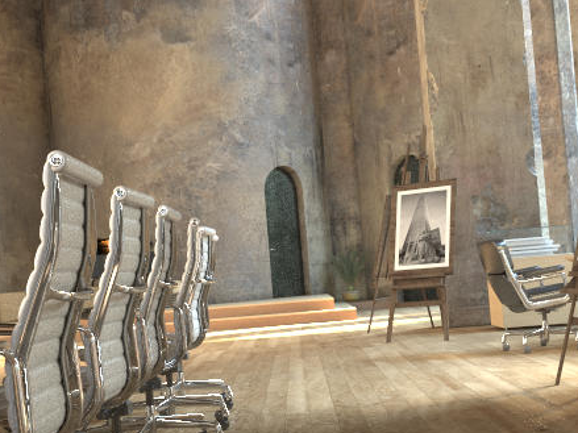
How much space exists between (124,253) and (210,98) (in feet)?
54.5

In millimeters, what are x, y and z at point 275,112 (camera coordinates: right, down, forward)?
(-240, -1798, 20200)

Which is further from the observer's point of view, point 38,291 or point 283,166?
point 283,166

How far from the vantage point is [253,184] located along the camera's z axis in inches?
780

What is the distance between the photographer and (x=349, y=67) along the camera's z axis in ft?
70.5

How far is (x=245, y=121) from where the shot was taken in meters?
19.8

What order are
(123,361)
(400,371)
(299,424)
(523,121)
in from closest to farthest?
(123,361)
(299,424)
(400,371)
(523,121)

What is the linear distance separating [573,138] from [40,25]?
1119 centimetres

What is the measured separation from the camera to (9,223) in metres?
20.3

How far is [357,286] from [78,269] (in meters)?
18.9

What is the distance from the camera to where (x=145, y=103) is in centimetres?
1963

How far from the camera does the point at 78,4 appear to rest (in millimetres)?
20207

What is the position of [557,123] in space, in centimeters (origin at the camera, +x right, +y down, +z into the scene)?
(316, -110, 1403)

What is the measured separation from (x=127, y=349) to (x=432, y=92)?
10036 millimetres

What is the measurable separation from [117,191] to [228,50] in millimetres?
17003

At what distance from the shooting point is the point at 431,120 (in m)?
13.1

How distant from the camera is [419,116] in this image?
20011mm

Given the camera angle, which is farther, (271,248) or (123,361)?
(271,248)

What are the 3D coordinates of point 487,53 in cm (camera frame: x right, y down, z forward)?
(218, -180, 1308)

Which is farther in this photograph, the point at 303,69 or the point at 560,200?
the point at 303,69

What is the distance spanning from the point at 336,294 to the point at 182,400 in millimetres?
15591

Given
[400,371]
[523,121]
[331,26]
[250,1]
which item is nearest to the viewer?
[400,371]

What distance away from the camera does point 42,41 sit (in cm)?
2149
